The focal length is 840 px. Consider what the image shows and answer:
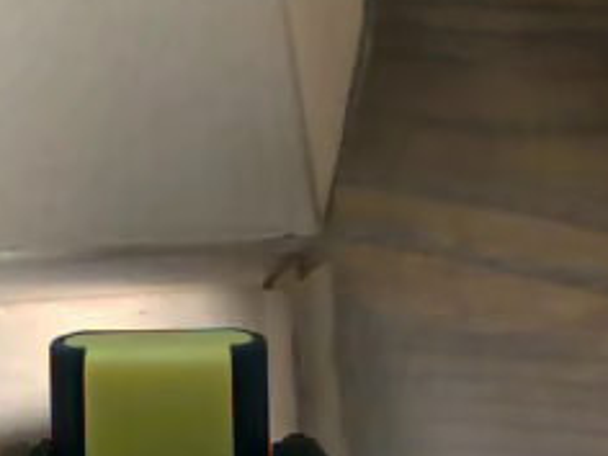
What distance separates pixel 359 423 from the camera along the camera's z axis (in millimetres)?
208

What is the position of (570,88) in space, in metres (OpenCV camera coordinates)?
(0.065, -0.035, 0.220)

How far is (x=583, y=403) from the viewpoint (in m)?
0.212

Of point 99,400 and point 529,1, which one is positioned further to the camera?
point 529,1

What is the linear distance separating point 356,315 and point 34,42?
4.18 inches

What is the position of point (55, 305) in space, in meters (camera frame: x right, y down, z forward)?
(-0.063, 0.020, 0.204)

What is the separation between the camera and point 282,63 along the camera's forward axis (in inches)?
5.25

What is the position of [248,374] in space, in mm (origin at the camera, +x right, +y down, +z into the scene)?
(-6, 15, 87)

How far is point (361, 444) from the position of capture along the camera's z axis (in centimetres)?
20.8

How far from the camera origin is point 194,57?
135mm

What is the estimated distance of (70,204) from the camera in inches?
4.47

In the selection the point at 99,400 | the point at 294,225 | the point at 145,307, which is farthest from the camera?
the point at 145,307

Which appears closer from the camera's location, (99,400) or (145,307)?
(99,400)

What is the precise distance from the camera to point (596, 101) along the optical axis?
22.0cm

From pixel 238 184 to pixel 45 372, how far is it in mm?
113

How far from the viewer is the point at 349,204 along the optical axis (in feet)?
0.697

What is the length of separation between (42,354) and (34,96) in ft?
0.306

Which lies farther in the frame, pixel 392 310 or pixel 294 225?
pixel 392 310

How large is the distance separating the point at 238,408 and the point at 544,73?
15.9cm

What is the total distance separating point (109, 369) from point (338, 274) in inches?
5.14

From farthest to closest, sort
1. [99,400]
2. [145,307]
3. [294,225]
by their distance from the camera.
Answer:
[145,307]
[294,225]
[99,400]

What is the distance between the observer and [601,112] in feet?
0.720

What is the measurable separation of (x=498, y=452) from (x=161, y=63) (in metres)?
0.130
